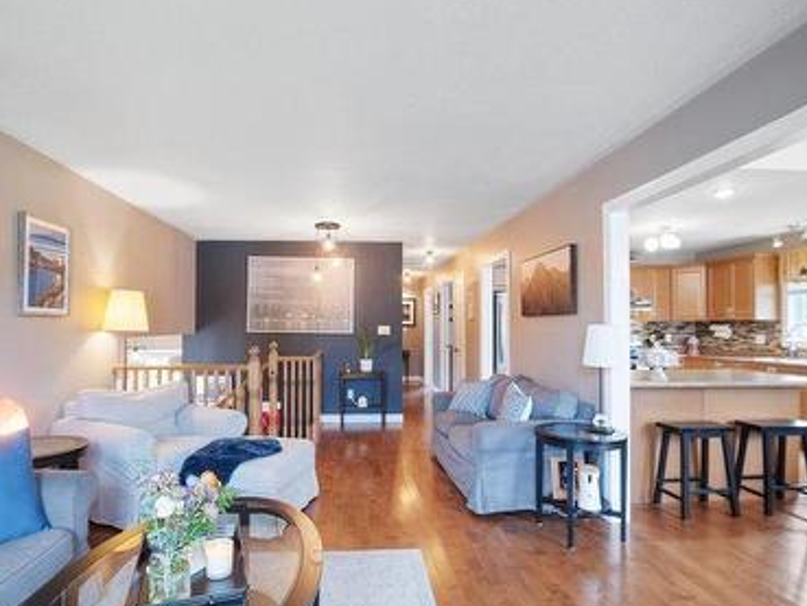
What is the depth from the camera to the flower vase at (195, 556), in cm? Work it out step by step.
Edges: (193, 542), (198, 575)
Real span across the view ~ 10.3 cm
Span in pixels = sqrt((198 - 193)**2 + (575 - 542)**2) = 33 px
Focal length ~ 500 px
Depth = focal length * real span / span in pixels = 500 * 10.3 / 33 = 156.1 cm
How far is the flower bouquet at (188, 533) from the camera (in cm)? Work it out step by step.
Edges: (172, 473), (172, 590)
Real span across the view ~ 35.0 cm
Span in pixels = 590 - 473 = 117 px
Depth = focal length * real span / span in pixels = 500 * 35.0 / 117 = 149.6 cm
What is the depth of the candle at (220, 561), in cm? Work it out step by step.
Edges: (218, 537), (218, 581)
Real span across the view ~ 13.9 cm
Span in pixels = 581 - 537 = 44 px
Depth = focal length * real span / span in pixels = 500 * 13.9 / 44 = 158.0 cm
